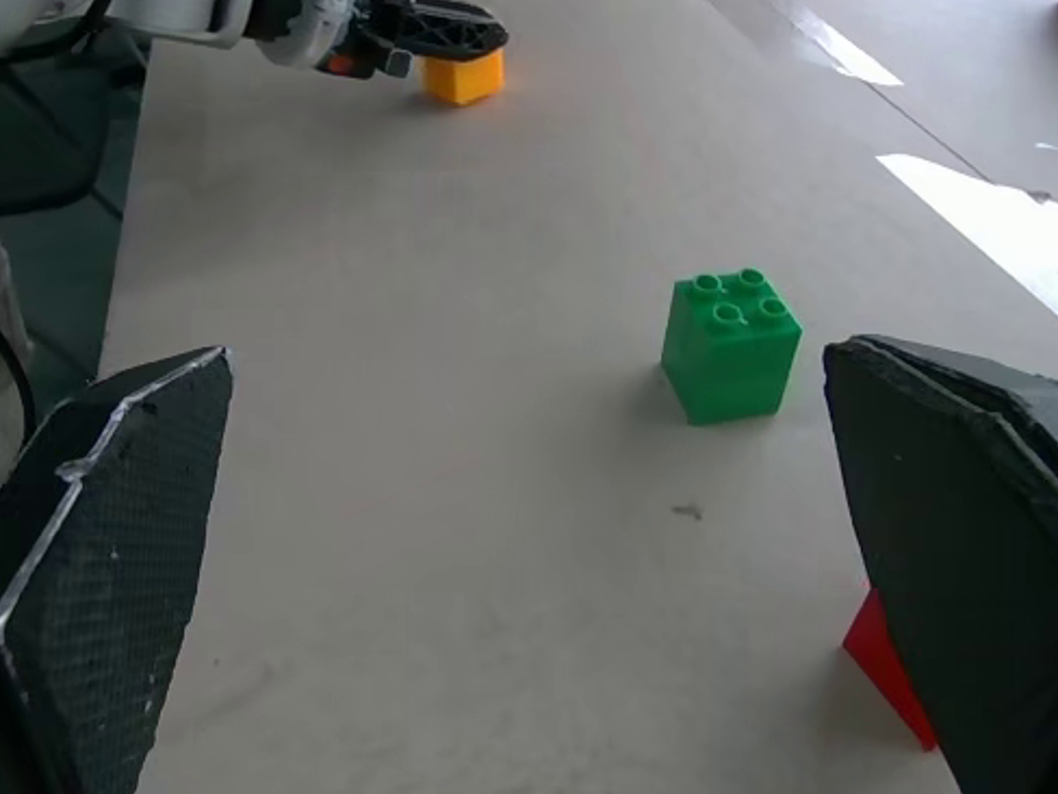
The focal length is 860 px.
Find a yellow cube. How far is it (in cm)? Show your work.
Position in the image: (454, 81)
Opposite edges: (423, 85), (503, 74)
Size in the image = √((503 - 423)² + (85 - 74)²) = 81 px
Real size ≈ 4.2 cm
Distance = focal length · real size / size in the image = 860 · 4.2 / 81 = 44.6 cm
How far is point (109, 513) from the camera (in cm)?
6.8
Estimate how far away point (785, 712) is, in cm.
20.1
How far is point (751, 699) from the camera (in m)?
0.203
